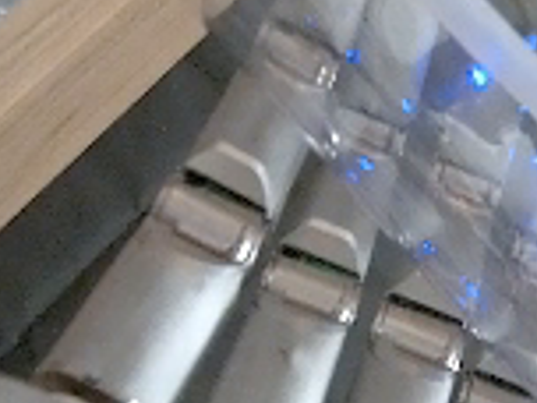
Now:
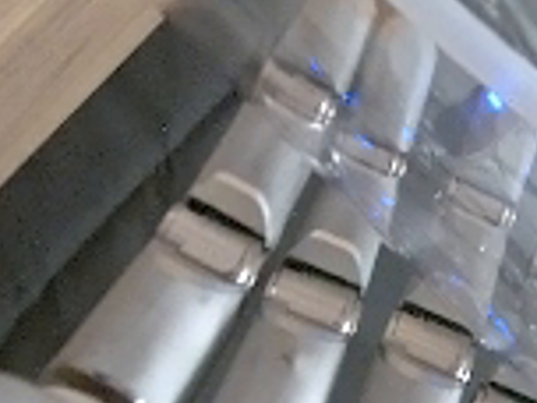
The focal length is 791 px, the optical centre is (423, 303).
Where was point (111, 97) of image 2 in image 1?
[89, 165]
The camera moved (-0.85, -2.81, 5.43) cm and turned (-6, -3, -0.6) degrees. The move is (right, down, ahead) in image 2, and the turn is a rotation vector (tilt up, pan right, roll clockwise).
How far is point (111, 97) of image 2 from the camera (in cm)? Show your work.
Match in image 1: (89, 165)
Lens distortion: small, but non-square pixels can throw off triangulation
Estimated depth ≈ 43.2 cm
